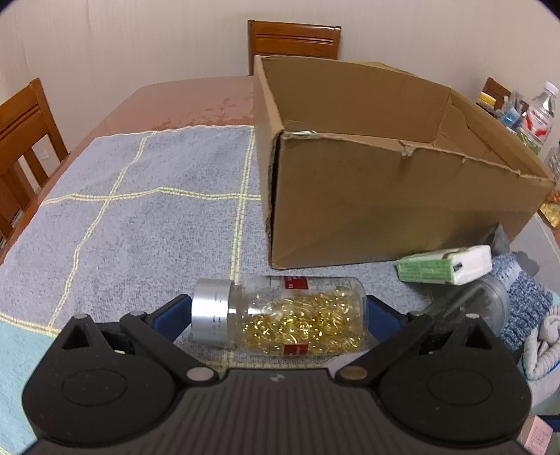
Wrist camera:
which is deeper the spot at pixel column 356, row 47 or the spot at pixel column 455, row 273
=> the spot at pixel column 356, row 47
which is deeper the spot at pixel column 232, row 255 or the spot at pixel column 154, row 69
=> the spot at pixel column 154, row 69
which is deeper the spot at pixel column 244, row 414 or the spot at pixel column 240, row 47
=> the spot at pixel column 240, row 47
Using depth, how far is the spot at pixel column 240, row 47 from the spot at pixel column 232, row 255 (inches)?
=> 42.4 in
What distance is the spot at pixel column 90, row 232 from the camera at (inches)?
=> 7.9 in
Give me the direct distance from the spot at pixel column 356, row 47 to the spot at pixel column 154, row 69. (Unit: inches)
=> 35.9 in
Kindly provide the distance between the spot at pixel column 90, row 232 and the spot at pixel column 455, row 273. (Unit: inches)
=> 11.5 in
